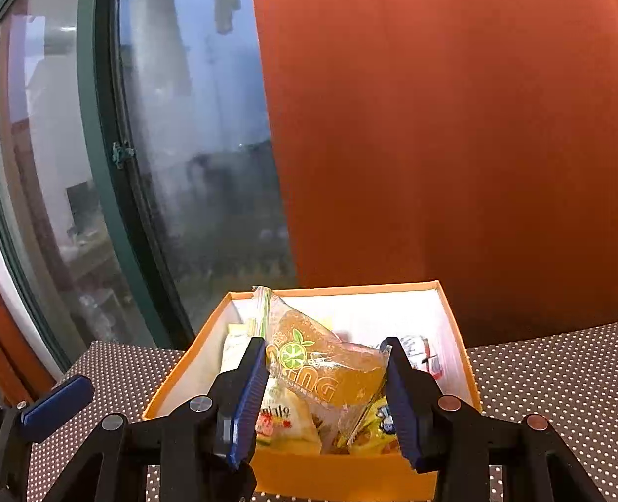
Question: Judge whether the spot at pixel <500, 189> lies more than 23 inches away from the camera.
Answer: No

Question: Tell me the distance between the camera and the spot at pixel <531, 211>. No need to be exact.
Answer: Roughly 12 inches from the viewpoint.

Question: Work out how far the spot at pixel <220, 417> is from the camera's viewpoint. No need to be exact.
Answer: It's roughly 3 inches from the lens.

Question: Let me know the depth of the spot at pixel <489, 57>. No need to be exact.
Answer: 9 inches or so.

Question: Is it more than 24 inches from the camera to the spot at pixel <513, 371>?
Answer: No

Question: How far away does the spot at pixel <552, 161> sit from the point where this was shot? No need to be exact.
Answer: Approximately 10 inches.

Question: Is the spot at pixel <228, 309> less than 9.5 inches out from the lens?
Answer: No

